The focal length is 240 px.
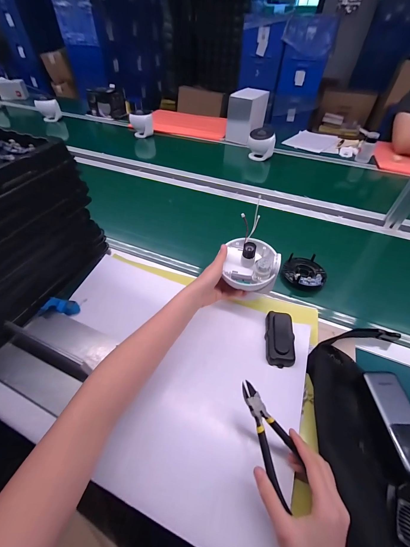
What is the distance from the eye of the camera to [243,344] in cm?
46.9

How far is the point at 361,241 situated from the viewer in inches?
33.19

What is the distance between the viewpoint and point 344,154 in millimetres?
1144

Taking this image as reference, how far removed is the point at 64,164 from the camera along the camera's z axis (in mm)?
442

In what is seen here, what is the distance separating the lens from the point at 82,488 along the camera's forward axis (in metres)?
0.24

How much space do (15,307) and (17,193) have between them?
0.21m

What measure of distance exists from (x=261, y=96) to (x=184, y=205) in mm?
755

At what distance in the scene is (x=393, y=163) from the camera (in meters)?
1.10

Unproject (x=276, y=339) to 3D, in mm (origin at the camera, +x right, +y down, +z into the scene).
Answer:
(132, 122, 436)

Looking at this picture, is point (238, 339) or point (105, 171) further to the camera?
point (105, 171)

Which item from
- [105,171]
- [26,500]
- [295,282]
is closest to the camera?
[26,500]

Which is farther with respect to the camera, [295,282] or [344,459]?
[295,282]

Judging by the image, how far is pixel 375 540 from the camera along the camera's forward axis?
0.836 ft

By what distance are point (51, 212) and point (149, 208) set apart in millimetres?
404

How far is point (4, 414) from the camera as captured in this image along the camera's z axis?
0.39 m

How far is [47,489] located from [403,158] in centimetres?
155.0

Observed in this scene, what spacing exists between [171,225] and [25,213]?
0.52m

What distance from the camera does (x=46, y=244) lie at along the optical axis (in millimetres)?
468

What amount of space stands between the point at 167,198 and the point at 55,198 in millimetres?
437

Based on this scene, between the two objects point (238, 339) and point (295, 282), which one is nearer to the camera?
point (238, 339)

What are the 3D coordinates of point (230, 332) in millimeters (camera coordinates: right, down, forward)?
(53, 122, 486)

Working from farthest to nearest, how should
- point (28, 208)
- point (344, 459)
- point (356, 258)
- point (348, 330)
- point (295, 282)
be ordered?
1. point (356, 258)
2. point (295, 282)
3. point (348, 330)
4. point (28, 208)
5. point (344, 459)

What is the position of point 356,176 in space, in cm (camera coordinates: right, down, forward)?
(73.3, -46.5, 114.2)
